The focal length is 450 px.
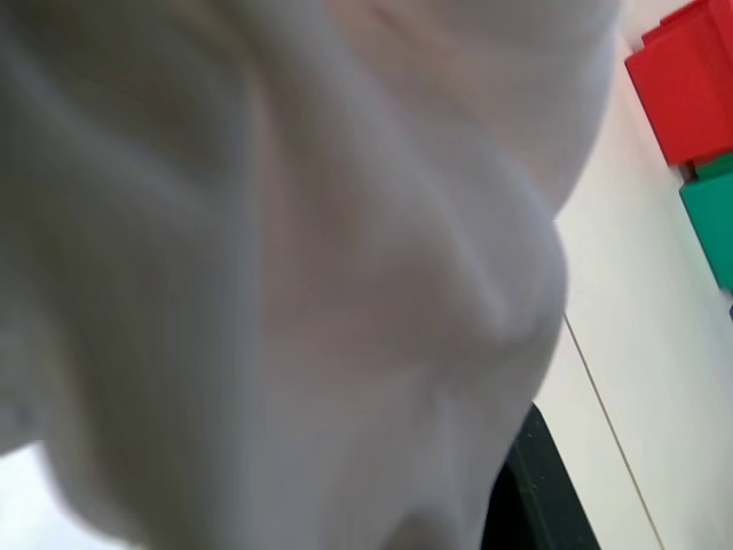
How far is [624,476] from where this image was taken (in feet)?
0.936

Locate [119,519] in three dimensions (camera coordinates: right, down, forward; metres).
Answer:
(-0.043, 0.043, 0.079)

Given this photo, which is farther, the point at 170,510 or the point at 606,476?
the point at 606,476

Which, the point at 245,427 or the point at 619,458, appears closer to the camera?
the point at 245,427

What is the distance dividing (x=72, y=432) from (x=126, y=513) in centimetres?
1.7

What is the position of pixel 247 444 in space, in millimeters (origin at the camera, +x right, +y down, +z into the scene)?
(-19, 29, 77)

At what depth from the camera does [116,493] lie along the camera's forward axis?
3.11 inches

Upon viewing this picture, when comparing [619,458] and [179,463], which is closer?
[179,463]

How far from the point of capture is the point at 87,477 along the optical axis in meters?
0.079

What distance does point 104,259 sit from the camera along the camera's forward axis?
0.265 ft

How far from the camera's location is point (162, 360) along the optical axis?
0.080m

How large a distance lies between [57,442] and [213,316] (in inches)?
1.37

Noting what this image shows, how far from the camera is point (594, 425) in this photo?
0.913ft

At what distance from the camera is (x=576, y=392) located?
274mm

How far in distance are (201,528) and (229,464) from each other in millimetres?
11

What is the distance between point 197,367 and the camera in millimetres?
80

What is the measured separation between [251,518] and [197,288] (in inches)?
1.61

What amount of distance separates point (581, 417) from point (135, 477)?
0.264m

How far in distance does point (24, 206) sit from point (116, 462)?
0.049 meters

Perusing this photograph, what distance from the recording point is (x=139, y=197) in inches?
3.34

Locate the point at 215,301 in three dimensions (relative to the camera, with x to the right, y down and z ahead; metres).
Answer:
(-0.027, 0.005, 0.085)
